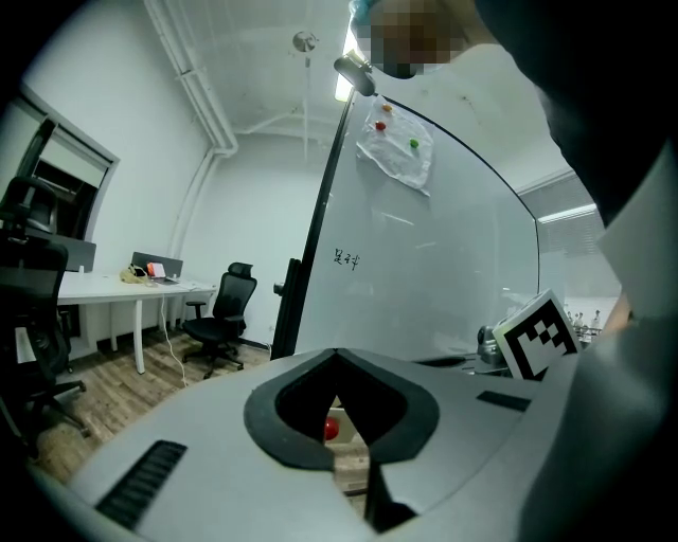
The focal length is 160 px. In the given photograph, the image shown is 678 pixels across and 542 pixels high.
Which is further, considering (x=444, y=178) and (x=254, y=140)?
(x=254, y=140)

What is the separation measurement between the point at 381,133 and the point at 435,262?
1.139ft

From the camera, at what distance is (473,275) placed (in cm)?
36.3

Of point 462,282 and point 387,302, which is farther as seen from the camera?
point 462,282

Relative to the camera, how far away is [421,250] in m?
0.327

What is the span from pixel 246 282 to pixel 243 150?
7.314 ft

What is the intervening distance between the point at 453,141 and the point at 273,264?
213.0 centimetres

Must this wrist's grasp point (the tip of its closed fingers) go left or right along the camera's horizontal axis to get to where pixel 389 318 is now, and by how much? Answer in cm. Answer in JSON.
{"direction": "right", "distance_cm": 9.7}

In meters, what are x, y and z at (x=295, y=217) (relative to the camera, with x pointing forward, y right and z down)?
(2.148, -0.587, -0.746)

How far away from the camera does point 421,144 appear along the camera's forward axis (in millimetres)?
348

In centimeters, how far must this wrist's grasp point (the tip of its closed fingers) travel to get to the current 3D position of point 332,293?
17.5

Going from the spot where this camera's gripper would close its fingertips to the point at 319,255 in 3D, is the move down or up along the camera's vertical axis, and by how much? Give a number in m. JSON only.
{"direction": "up", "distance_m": 0.080}

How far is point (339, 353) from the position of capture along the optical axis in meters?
0.097

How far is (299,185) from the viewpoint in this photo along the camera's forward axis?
7.153ft

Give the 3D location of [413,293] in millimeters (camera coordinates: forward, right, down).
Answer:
(319, 163, 50)

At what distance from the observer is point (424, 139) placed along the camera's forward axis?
0.353m

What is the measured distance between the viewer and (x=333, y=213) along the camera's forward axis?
29.1 cm

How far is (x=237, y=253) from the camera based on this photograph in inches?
79.03

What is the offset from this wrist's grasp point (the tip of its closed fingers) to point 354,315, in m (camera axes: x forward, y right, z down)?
(0.181, 0.025, 0.032)

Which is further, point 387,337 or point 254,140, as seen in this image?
point 254,140

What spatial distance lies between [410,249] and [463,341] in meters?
0.306

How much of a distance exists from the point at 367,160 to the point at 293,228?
6.478 feet

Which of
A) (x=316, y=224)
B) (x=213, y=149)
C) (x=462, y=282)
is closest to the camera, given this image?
(x=316, y=224)

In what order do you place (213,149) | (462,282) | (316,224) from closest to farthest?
(316,224) → (462,282) → (213,149)

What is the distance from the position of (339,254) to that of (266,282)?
2003mm

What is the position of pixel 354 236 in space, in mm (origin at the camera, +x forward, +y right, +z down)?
(297, 33, -64)

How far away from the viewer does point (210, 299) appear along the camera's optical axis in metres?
1.738
